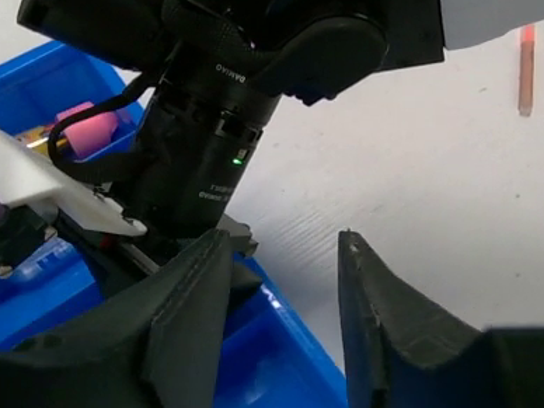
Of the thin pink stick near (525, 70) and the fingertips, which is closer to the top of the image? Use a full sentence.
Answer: The thin pink stick near (525, 70) is nearer the top of the image than the fingertips.
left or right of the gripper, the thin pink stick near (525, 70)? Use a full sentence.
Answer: Measured against the claw, the thin pink stick near (525, 70) lies right.
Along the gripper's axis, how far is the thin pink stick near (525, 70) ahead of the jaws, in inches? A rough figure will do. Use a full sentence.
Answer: Ignoring sideways offset, the thin pink stick near (525, 70) is ahead of the fingertips along the gripper's pointing direction by 13 in.
